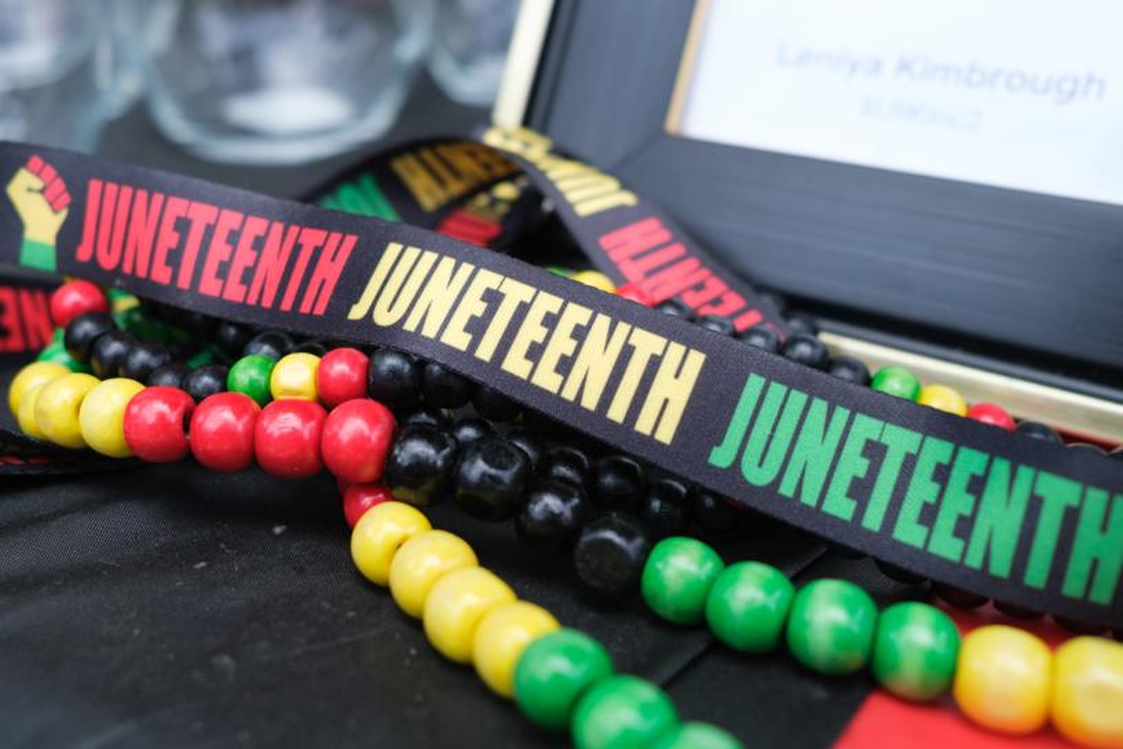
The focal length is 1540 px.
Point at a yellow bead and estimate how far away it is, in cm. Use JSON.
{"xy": [1003, 679], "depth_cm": 14.9}
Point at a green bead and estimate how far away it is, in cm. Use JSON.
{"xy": [558, 675], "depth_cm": 14.6}
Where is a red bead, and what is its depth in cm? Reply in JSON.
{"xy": [223, 431], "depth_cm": 17.7}
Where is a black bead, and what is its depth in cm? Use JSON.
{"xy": [611, 555], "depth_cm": 16.3}
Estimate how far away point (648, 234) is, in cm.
22.3
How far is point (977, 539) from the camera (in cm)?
16.0
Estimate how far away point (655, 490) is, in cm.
17.5
